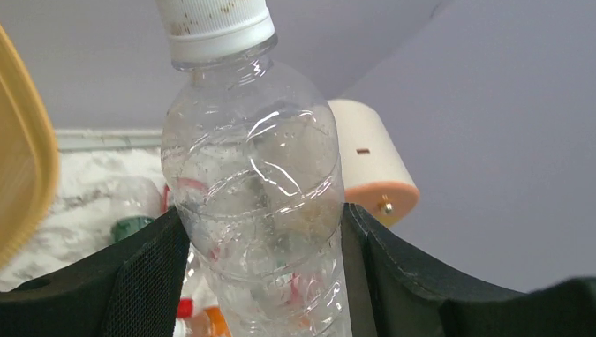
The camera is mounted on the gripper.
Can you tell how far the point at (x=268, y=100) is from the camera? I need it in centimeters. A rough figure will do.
About 12 cm.

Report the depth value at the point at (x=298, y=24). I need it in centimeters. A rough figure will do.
About 59 cm.

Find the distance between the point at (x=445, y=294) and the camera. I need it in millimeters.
About 66 mm.

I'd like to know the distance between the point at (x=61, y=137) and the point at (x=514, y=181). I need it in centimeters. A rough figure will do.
About 78 cm.

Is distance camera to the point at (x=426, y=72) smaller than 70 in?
Yes.

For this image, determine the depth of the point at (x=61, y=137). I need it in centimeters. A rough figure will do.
About 53 cm.

